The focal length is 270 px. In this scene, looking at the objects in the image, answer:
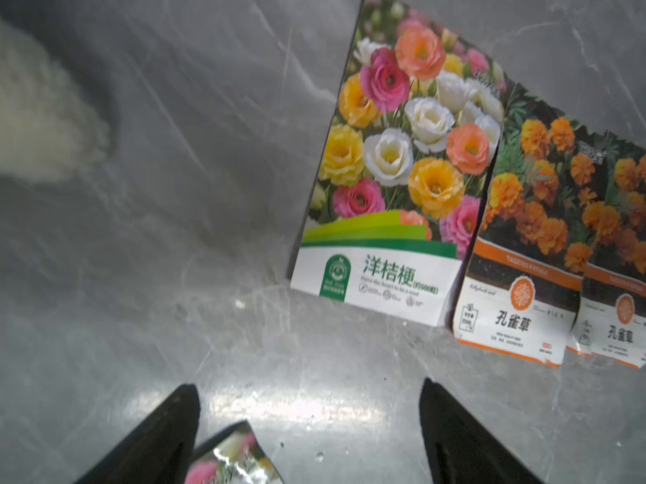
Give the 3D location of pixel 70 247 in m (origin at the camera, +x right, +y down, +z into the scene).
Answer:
(-0.122, 0.002, 0.127)

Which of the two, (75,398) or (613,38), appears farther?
(613,38)

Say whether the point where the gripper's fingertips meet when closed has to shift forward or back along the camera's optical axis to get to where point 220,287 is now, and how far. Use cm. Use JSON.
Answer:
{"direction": "forward", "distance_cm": 5.2}

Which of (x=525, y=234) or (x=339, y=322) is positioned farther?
(x=525, y=234)

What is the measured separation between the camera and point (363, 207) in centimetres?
16.7

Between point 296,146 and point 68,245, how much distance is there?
12.3cm

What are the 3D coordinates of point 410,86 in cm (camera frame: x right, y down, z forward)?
(5.5, -9.3, 17.5)

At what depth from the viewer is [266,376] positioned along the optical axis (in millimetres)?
156

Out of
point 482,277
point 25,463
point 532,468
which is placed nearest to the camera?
point 25,463

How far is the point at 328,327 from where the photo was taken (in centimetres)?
16.5

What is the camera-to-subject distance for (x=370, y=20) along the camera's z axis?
165mm

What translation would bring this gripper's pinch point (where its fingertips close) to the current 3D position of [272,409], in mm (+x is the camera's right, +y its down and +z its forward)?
(-27, 41, 62)

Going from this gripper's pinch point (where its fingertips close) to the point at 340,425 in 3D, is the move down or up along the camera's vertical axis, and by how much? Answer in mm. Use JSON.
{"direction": "down", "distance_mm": 58}

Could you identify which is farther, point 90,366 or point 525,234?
point 525,234

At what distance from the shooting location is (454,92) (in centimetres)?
18.5

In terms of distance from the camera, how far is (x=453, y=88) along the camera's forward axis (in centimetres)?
18.5

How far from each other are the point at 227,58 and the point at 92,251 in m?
0.116

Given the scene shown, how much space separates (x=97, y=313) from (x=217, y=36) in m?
0.147

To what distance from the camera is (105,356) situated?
0.434 feet

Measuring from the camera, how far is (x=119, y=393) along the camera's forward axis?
0.442 ft

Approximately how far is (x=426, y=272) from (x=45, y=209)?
0.692ft

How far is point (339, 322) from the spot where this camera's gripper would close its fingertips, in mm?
74

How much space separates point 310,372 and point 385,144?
139 mm

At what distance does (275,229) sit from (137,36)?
0.369 feet

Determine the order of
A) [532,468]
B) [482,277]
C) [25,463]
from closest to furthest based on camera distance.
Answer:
[25,463], [482,277], [532,468]

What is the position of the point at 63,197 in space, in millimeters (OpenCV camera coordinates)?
(-124, -20, 125)

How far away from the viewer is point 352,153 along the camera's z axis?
164 millimetres
